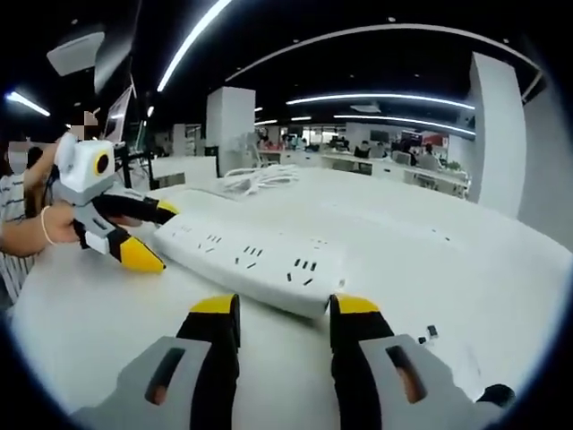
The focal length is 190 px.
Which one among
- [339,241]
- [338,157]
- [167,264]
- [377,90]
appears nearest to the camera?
[167,264]

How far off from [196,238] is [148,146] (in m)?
1.59

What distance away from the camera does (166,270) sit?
0.16 m

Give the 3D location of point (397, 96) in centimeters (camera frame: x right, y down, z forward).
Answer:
(260.1, -269.8, 318.8)

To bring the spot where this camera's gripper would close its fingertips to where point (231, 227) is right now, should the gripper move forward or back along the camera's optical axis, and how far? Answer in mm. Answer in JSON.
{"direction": "forward", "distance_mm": 60}

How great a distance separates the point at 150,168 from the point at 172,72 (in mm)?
2789

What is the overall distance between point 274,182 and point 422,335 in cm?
48.3

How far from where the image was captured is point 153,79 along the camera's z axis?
2528 millimetres

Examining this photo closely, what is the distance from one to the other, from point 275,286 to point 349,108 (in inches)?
219.25

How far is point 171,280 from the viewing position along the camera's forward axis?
0.15 m

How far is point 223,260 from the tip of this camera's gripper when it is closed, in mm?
68

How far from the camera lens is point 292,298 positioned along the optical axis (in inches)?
4.52

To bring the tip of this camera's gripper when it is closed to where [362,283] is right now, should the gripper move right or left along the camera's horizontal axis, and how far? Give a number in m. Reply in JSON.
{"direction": "right", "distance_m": 0.059}

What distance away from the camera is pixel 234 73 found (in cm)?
330.8

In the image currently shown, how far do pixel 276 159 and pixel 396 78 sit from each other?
322.8 centimetres

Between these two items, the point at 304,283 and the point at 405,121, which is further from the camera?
the point at 405,121

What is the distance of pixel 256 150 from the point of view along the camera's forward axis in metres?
3.23

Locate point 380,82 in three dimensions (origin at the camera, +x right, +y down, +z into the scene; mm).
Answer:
(2186, -2980, 3168)

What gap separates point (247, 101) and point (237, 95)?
0.32m

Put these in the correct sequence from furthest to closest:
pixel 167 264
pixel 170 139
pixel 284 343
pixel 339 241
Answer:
pixel 170 139 > pixel 339 241 > pixel 167 264 > pixel 284 343

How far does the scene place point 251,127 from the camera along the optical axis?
4382 millimetres

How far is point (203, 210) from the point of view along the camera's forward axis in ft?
1.09

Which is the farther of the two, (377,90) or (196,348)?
(377,90)

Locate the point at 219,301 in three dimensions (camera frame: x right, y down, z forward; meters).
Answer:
(-0.037, 0.049, 0.093)

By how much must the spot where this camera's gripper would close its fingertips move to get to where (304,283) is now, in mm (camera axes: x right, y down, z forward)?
(1, -8, -9)

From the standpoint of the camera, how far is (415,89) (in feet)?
9.14

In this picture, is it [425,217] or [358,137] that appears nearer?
[425,217]
